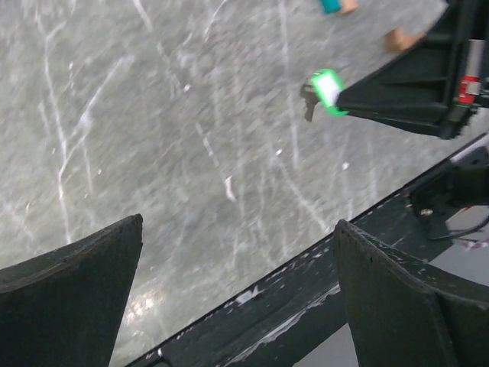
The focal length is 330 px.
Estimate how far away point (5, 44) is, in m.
0.340
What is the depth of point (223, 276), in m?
0.406
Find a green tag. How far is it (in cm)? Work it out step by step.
Pixel: (325, 82)
Endpoints: (319, 99), (343, 86)
Size in pixels = √((343 - 319)² + (99 - 86)²) = 27 px
Physical size ≈ 2.2 cm
Distance = focal length · physical size / size in pixels = 330 · 2.2 / 27 = 26.9 cm
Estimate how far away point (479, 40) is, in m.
0.222
